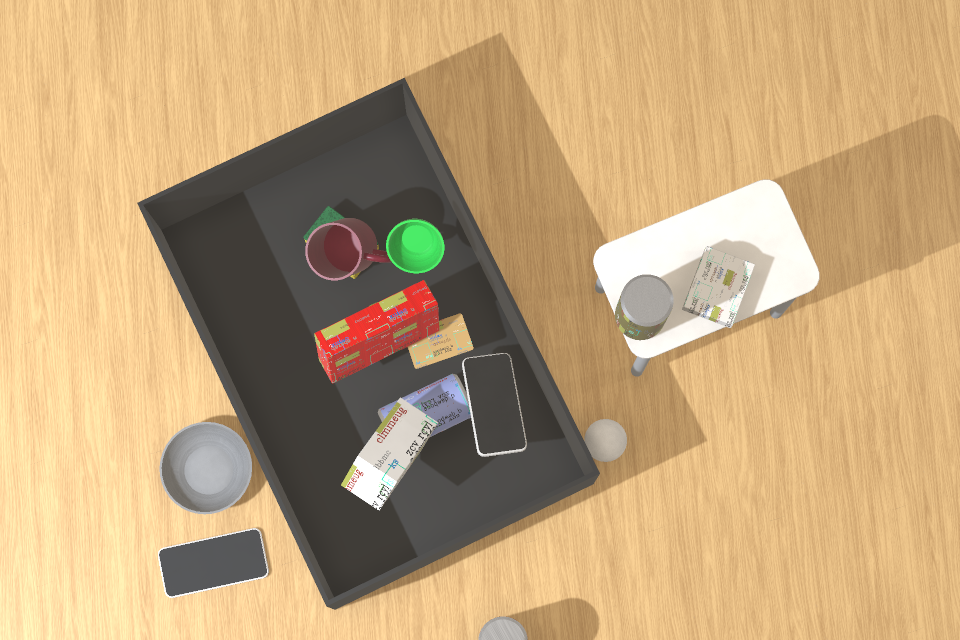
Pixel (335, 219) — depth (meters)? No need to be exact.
3.0
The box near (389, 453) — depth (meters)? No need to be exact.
2.8
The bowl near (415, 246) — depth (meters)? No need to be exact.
2.9
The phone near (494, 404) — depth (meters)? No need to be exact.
2.9
